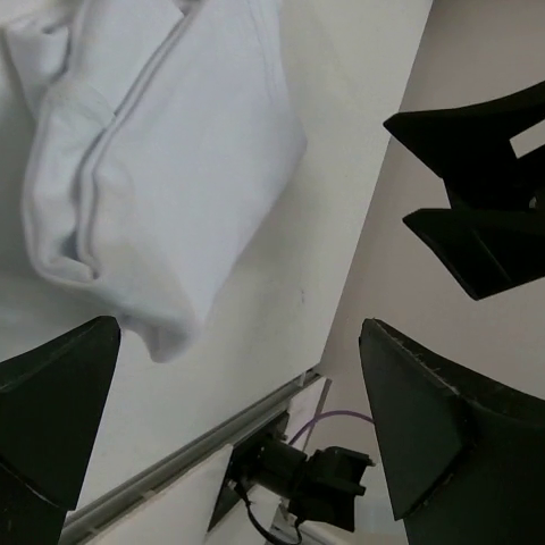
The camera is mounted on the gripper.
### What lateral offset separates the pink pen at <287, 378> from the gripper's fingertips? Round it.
can't see any pink pen

